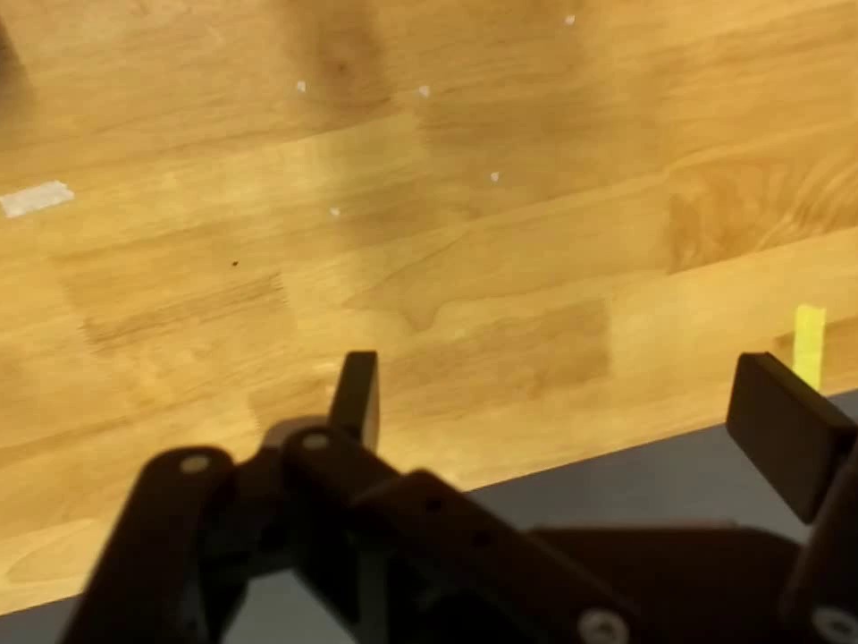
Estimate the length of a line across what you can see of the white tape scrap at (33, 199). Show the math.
Physical size ≈ 4.1 cm
Opposite edges: (3, 208), (69, 189)
Size in the image = √((69 − 3)² + (208 − 189)²) = 69 px
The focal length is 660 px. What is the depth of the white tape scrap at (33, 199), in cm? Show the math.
Distance from the camera = focal length × physical size ÷ size in the image = 660 × 4.1 ÷ 69 = 39.2 cm
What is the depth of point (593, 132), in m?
0.428
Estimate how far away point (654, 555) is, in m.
0.090
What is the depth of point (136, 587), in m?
0.081
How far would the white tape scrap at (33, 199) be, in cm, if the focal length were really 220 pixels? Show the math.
Distance from the camera = focal length × physical size ÷ size in the image = 220 × 4.1 ÷ 69 = 13.1 cm
